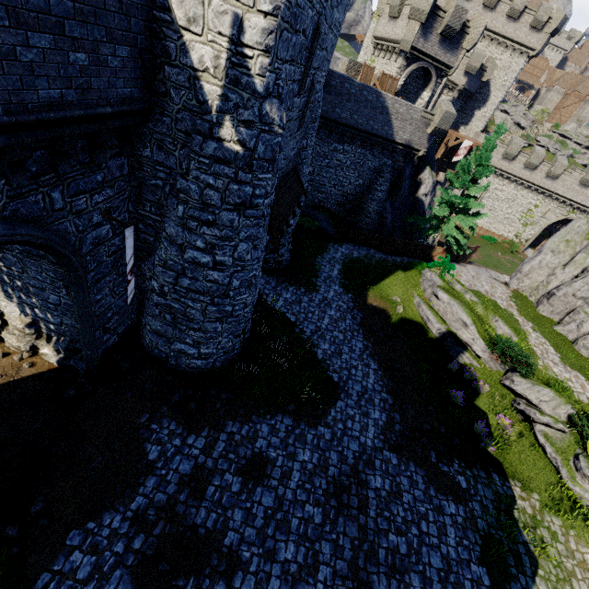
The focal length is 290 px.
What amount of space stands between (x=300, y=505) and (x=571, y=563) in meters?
10.0

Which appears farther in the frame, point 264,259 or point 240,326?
point 264,259

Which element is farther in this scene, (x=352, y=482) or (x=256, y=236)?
(x=352, y=482)

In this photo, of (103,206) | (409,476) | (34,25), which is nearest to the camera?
(34,25)

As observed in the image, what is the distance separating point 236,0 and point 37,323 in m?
10.9

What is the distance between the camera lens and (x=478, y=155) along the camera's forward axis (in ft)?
69.5

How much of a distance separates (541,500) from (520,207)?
40.5 meters

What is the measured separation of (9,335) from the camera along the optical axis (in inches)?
407

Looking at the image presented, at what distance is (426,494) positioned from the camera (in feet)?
35.3

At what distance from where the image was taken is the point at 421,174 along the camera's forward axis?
26.9m

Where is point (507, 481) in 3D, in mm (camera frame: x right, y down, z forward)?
(8902, 7825, 12305)

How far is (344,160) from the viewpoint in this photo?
78.1 feet

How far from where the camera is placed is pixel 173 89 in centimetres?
722

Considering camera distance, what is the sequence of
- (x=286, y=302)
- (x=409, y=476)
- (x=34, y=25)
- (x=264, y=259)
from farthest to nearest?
(x=264, y=259) → (x=286, y=302) → (x=409, y=476) → (x=34, y=25)

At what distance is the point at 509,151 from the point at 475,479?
39.6 metres

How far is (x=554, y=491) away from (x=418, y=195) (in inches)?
904

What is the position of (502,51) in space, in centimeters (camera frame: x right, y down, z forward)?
(2557, -2986, 3612)

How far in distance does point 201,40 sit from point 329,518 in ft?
44.2

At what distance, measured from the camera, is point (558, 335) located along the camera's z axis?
19.1 m

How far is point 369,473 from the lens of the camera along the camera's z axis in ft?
35.7

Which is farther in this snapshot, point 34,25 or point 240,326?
point 240,326

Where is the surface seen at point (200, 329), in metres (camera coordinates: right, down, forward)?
(-3.48, 1.31, 10.86)

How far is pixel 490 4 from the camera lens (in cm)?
3375
